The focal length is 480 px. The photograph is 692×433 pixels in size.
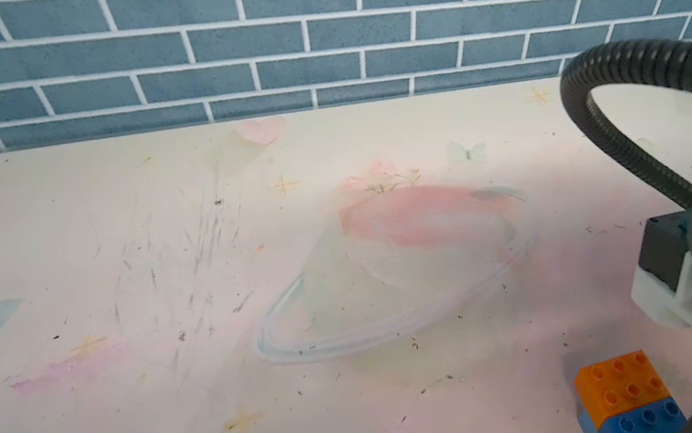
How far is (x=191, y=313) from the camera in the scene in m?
0.40

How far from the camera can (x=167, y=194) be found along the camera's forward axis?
0.49 metres

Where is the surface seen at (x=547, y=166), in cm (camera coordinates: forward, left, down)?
(46.4, -21.0, -4.7)

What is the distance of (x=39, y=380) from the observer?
382 millimetres

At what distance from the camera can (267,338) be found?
0.38 metres

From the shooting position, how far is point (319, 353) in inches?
14.34

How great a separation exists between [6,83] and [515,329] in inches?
21.15

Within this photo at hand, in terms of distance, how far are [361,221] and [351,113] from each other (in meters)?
0.15

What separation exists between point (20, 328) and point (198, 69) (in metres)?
0.28

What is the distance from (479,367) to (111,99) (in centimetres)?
46.5

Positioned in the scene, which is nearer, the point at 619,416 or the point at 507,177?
the point at 619,416

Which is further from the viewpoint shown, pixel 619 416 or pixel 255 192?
pixel 255 192

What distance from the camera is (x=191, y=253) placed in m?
0.44

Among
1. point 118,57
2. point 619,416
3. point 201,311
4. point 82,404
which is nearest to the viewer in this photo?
point 619,416

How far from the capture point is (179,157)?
52.2 cm

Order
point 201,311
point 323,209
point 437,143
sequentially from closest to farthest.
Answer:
point 201,311 → point 323,209 → point 437,143

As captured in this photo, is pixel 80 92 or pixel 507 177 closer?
pixel 507 177

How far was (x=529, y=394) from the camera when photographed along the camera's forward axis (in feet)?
1.06

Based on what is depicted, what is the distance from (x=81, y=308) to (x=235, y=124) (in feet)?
0.73

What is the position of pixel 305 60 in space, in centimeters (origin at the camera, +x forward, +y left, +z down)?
(55.4, 4.2, -16.6)

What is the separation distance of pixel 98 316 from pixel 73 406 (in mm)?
66

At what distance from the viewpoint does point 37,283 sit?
43.9 centimetres

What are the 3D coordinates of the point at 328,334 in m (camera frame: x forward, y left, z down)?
(0.373, 0.009, 0.083)
